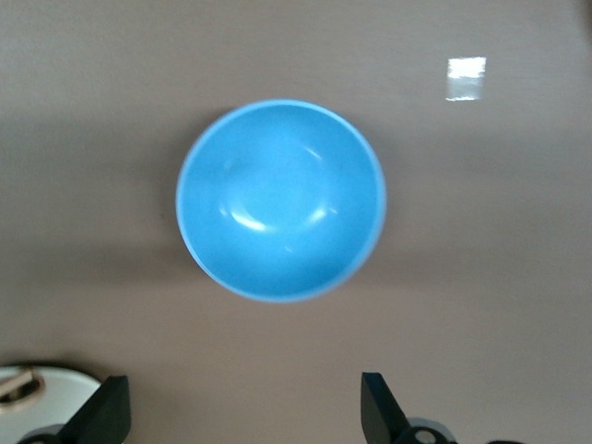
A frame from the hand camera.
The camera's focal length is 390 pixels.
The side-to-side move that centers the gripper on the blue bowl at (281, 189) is 17 millimeters to the right.
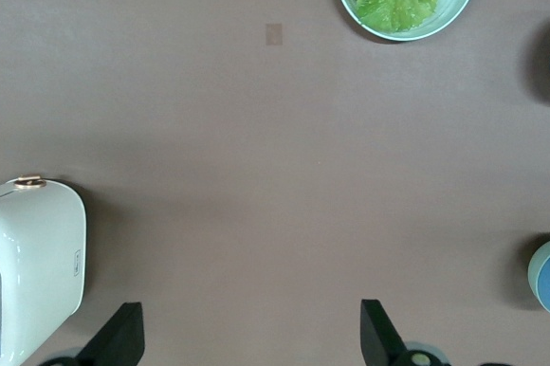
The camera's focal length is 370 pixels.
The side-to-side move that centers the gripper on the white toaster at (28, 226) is 298 millimeters to the left.
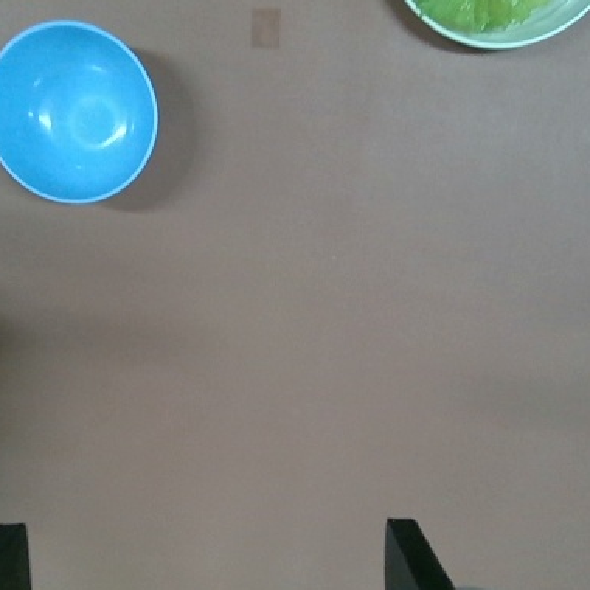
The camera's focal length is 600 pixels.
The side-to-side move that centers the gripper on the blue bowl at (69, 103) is 139 millimeters to the left.
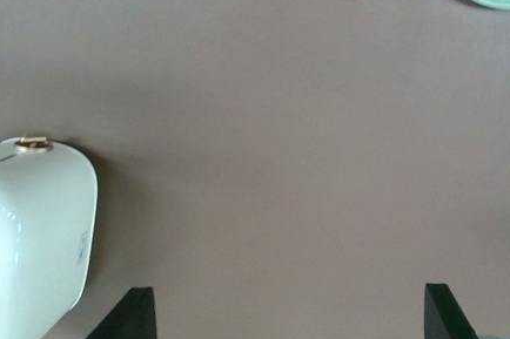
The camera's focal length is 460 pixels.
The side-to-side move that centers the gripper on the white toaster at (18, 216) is 280 millimeters to the left.
